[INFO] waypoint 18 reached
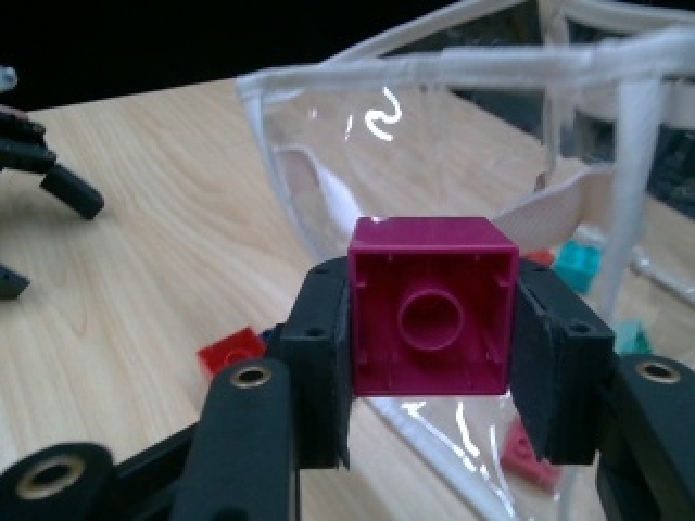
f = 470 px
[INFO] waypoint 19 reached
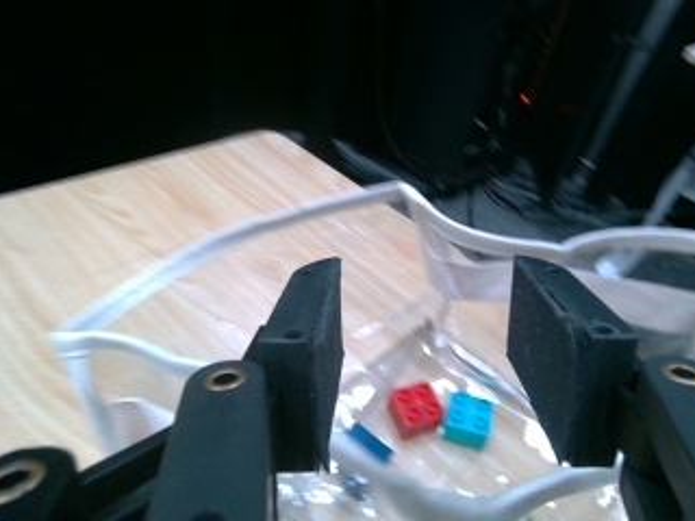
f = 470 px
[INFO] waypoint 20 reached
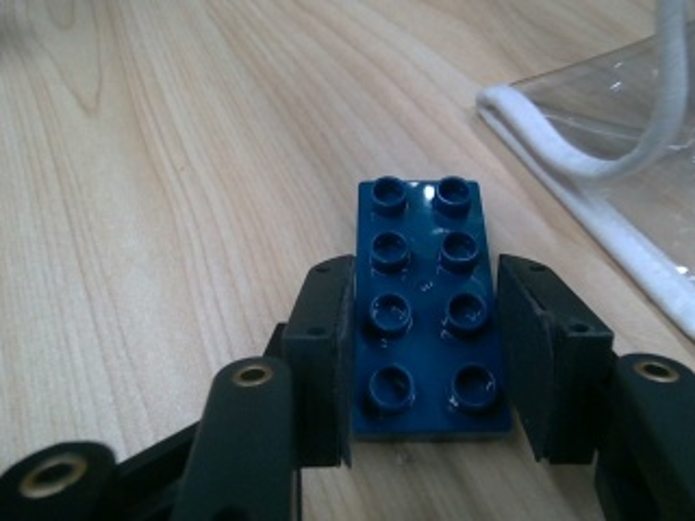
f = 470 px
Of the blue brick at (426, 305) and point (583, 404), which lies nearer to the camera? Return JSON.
{"estimate": "point (583, 404)"}

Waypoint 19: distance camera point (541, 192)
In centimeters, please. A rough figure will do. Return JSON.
{"estimate_cm": 185}

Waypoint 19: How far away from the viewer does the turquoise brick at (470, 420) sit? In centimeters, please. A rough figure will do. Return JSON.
{"estimate_cm": 33}

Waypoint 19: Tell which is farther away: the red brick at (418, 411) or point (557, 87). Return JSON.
{"estimate": "point (557, 87)"}

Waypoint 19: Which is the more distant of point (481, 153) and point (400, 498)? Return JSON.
{"estimate": "point (481, 153)"}

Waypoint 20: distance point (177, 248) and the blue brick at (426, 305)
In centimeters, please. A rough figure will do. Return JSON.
{"estimate_cm": 7}

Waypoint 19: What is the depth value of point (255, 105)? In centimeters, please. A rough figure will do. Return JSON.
{"estimate_cm": 162}

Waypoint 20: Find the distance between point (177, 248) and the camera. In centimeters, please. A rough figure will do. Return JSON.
{"estimate_cm": 13}

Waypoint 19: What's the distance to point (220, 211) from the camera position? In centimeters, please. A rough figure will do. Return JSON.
{"estimate_cm": 51}

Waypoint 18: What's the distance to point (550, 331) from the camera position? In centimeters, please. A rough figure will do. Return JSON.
{"estimate_cm": 7}

